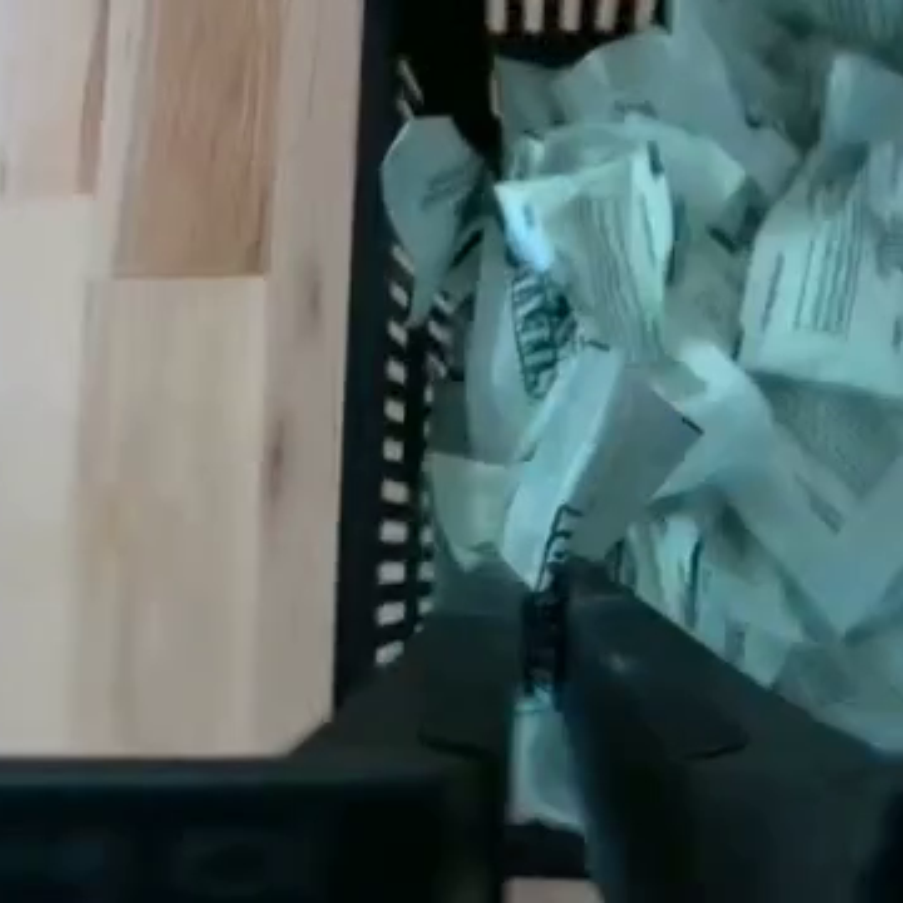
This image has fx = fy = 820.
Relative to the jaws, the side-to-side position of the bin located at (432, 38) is 1.7 cm left.
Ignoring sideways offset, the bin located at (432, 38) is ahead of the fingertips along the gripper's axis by 6.1 cm.
